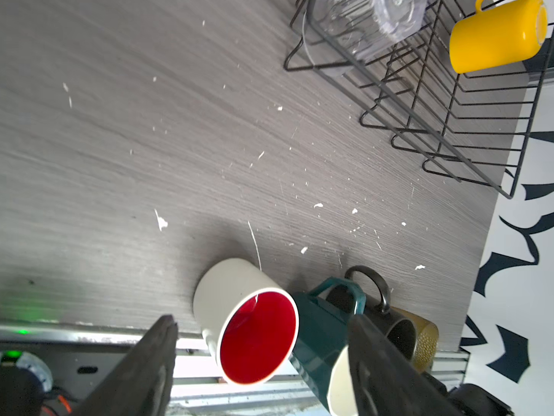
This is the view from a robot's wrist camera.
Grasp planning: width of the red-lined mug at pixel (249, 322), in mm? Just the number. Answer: 85
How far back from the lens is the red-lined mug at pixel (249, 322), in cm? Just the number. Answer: 28.4
